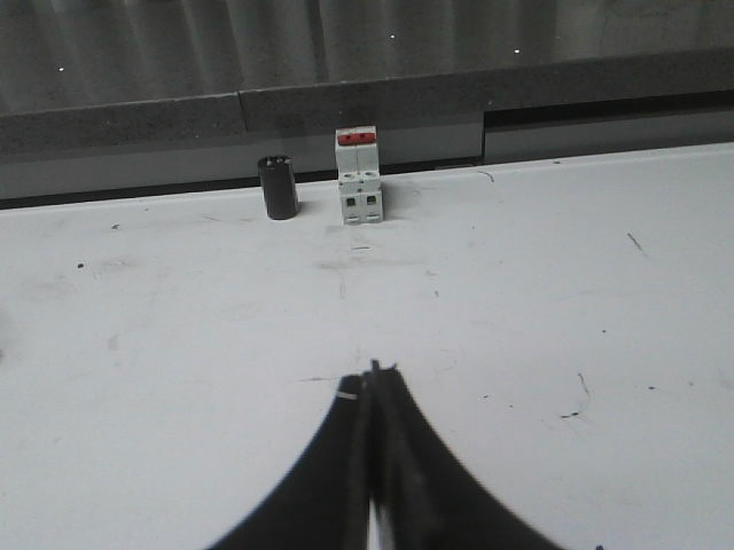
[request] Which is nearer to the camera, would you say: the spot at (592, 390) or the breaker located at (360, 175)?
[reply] spot at (592, 390)
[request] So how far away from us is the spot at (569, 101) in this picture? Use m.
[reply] 0.518
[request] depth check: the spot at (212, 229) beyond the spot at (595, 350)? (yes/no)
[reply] yes
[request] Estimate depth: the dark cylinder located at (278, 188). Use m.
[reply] 0.491
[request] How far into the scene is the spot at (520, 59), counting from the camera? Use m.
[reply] 0.520
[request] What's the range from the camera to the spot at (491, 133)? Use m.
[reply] 0.553
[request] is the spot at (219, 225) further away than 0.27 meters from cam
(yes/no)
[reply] yes
